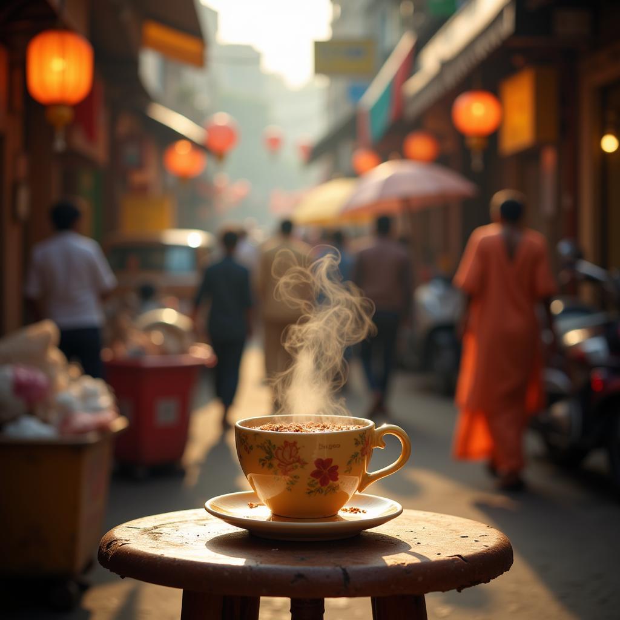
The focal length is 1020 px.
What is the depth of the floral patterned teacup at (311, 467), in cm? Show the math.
Endpoints: (236, 453), (410, 453)
Actual size ≈ 34.4 cm
Apparent size = 410 − 236 = 174 px
Depth = focal length × actual size / apparent size = 1020 × 34.4 / 174 = 201.7 cm
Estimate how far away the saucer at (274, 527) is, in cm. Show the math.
Endpoints: (204, 508), (402, 512)
Actual size ≈ 39.3 cm
Apparent size = √((402 − 204)² + (512 − 508)²) = 198 px
Depth = focal length × actual size / apparent size = 1020 × 39.3 / 198 = 202.5 cm
